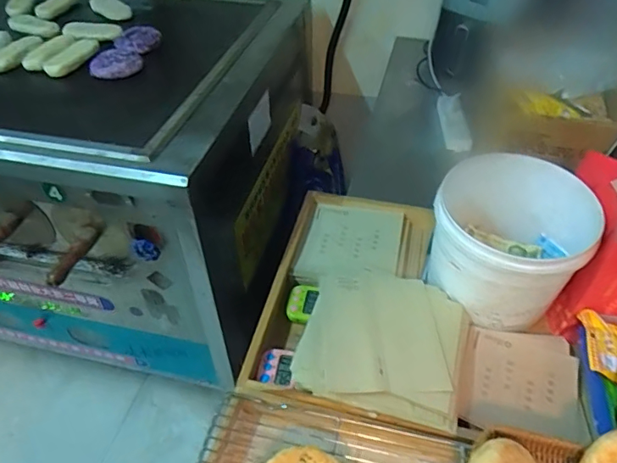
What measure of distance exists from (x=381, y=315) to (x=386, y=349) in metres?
0.048

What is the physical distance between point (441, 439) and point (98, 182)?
2.314 feet

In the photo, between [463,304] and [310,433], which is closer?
[310,433]

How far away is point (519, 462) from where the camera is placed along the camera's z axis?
47.1 cm

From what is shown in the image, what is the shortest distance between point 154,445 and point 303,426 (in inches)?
39.68

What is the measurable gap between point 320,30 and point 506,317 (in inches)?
42.86

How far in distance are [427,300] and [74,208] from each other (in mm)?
750

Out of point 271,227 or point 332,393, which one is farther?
point 271,227

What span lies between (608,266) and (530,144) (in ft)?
0.979

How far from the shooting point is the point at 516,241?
0.763 m

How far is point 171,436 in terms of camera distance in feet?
4.623

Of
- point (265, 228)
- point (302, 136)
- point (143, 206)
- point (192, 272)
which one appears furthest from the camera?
point (302, 136)

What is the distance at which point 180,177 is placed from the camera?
80.1 cm

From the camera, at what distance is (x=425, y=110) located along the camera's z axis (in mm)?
1197

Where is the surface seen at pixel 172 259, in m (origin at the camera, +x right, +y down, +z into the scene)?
(-0.279, 0.056, 0.973)

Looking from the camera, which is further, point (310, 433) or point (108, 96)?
point (108, 96)

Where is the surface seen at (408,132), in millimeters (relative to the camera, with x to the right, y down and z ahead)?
(231, -229, 1102)

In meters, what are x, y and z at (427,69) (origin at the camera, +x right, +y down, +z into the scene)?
(0.327, -0.444, 1.304)

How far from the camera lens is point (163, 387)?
1.451 meters

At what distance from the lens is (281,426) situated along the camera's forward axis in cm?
59.0

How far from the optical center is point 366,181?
43.43 inches

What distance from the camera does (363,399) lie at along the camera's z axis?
0.588 metres

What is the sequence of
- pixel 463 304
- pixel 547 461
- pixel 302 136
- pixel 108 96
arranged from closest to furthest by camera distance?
1. pixel 547 461
2. pixel 463 304
3. pixel 108 96
4. pixel 302 136
